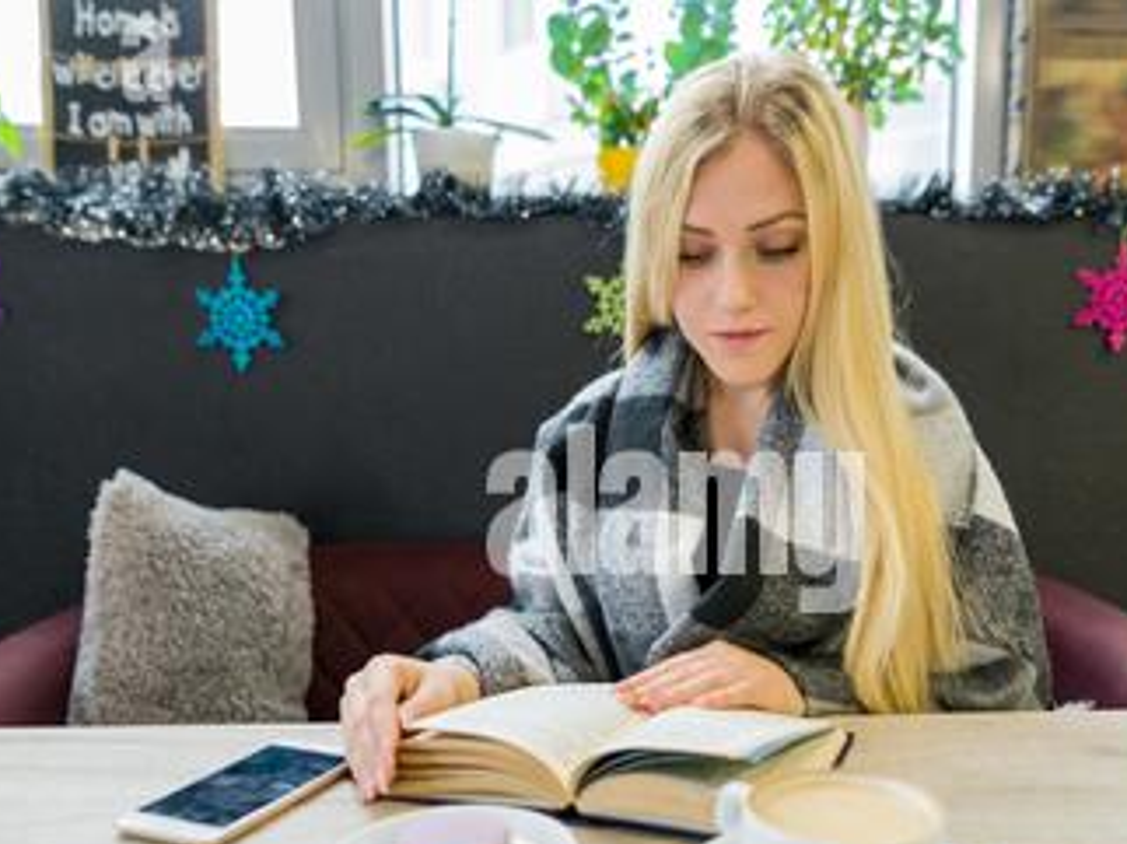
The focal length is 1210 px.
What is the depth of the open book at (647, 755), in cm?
80.8
